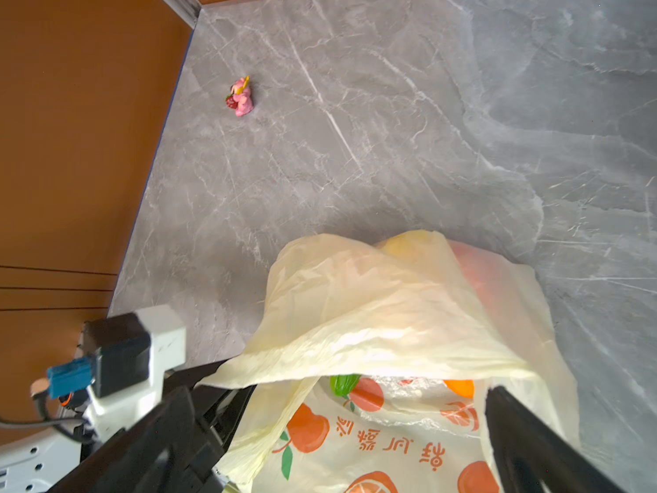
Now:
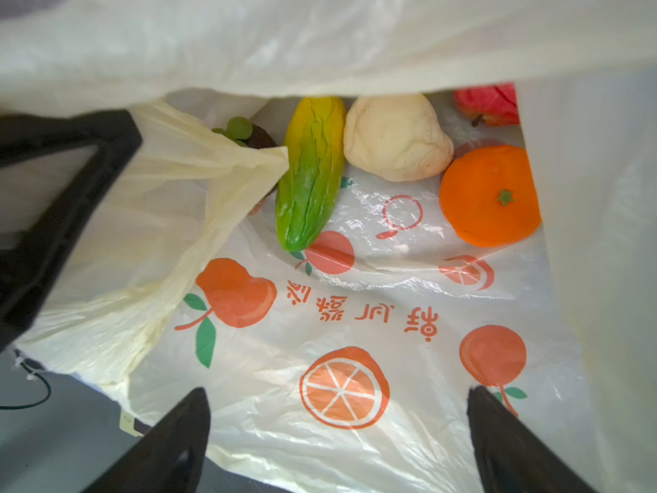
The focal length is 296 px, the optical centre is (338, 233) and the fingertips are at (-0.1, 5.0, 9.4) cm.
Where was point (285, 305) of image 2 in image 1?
[335, 437]
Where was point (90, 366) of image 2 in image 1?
[236, 472]
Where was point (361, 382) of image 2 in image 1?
out of view
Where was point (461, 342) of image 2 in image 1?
[460, 474]
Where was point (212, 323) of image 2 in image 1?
[291, 449]
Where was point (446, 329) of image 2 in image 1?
[449, 461]
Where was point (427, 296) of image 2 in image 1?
[437, 434]
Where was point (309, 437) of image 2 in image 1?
out of view
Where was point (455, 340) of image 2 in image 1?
[456, 471]
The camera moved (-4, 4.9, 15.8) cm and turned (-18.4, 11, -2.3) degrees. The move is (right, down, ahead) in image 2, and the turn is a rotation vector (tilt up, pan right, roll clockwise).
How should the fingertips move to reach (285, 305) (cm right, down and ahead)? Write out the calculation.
In image 1: (335, 437)
Lens distortion: small, but non-square pixels can throw off triangulation
Depth by eye ≈ 22.6 cm
Right of the camera ≈ -4.1 cm
Down from the camera ≈ 5.2 cm
Offset = (right, down, depth) - fingertips = (-4.1, 5.2, 22.6) - (-0.1, 5.0, 9.4) = (-4.0, 0.2, 13.2) cm
Would the fingertips close on that exact spot? no
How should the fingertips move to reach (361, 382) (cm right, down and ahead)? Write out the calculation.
In image 1: out of view, so can't triangulate
Depth by eye ≈ 19.5 cm
Right of the camera ≈ 1.5 cm
Down from the camera ≈ 9.2 cm
Offset = (right, down, depth) - fingertips = (1.5, 9.2, 19.5) - (-0.1, 5.0, 9.4) = (1.6, 4.2, 10.1) cm
Would the fingertips close on that exact spot? no
